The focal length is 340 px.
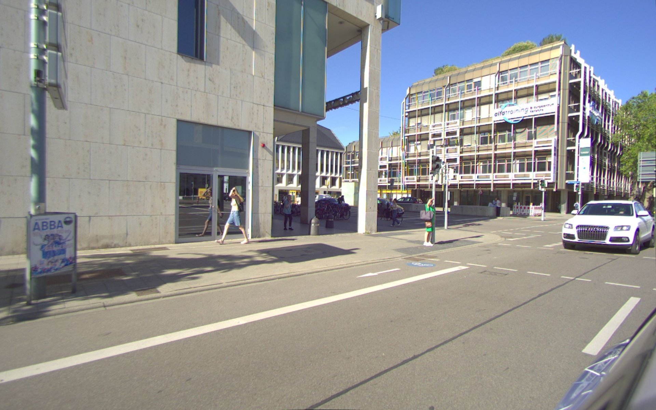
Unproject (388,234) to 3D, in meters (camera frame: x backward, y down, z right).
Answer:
(-14.39, 1.38, 2.75)

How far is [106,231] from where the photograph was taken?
8.87 m

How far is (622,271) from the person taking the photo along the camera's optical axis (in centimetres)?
742

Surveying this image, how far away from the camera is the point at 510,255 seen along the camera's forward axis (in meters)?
9.93

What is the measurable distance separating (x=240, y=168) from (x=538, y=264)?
899 cm

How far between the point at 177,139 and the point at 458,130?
1970 inches

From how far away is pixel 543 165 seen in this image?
50767 millimetres

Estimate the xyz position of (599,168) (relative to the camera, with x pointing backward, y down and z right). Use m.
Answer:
(-47.66, -4.41, 38.79)

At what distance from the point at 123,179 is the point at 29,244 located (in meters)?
4.58

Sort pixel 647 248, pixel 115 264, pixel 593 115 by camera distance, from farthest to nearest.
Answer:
pixel 593 115 → pixel 647 248 → pixel 115 264

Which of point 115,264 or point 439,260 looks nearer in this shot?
point 115,264

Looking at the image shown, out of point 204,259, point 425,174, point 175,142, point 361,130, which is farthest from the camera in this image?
point 425,174

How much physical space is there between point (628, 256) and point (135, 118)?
14.1 metres

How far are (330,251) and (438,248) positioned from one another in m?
3.95

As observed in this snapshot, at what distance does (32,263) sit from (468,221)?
24.1 m

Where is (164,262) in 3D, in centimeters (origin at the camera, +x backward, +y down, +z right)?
(-758, 132, -356)

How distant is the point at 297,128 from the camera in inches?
568

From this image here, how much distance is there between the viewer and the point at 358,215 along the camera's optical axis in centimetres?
1572

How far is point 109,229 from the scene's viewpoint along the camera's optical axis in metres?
8.92

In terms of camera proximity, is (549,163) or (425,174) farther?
(425,174)

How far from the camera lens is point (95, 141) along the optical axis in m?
8.69

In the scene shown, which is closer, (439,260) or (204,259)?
(204,259)

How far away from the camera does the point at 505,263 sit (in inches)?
333
